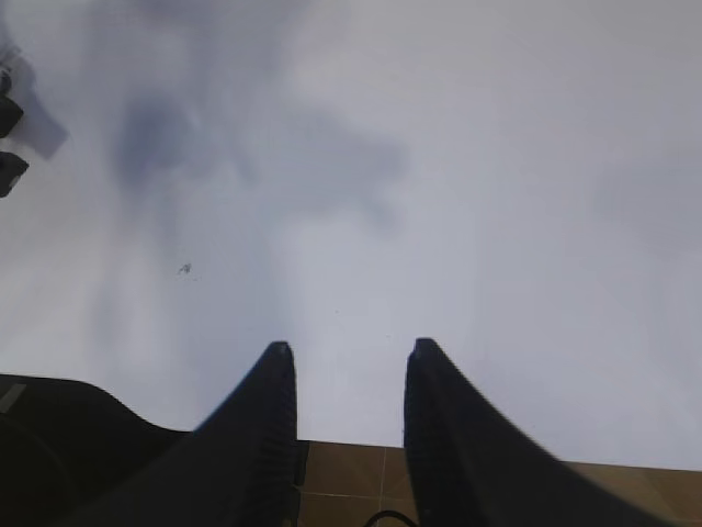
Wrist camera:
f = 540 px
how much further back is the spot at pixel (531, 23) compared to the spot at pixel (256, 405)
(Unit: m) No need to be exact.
About 0.25 m
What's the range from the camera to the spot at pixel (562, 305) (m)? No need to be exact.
About 0.34 m
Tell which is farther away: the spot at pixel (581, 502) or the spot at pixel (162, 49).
The spot at pixel (162, 49)
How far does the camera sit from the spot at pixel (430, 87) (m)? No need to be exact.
About 0.33 m
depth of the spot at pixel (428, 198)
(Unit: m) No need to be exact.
About 0.33 m
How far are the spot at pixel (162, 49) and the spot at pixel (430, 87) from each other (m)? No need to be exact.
About 0.16 m
